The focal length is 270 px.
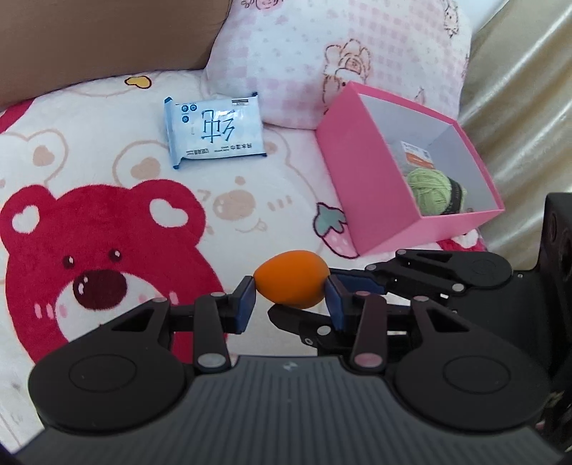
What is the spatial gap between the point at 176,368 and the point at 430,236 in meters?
0.36

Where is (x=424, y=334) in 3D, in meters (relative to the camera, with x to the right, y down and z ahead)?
(0.040, 0.033, 0.066)

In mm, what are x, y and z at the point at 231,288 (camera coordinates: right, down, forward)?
(-54, 64, 243)

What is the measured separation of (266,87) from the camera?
0.31 m

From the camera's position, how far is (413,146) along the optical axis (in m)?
0.43

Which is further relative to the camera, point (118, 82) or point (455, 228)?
point (455, 228)

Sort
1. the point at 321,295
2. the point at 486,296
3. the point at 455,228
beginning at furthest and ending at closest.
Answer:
the point at 455,228 → the point at 321,295 → the point at 486,296

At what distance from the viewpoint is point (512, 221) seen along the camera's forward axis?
564 millimetres

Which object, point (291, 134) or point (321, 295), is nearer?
point (321, 295)

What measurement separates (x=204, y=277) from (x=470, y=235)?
1.600ft

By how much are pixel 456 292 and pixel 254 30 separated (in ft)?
1.16

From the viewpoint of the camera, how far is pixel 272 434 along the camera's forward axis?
0.04m

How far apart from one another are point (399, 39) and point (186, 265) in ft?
1.59

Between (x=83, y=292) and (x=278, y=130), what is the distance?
0.31 metres

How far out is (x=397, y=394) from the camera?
4.6 centimetres

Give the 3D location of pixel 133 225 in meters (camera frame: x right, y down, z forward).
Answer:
(-0.148, 0.005, 0.226)

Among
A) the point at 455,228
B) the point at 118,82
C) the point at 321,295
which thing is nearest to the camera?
the point at 321,295

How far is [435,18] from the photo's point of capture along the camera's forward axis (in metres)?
0.36

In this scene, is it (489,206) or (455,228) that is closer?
(455,228)

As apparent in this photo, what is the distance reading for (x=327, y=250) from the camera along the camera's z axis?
0.30 metres

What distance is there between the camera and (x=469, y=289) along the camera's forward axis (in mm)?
123

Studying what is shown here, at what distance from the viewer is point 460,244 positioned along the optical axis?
41.8 cm

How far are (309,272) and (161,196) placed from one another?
0.18 metres
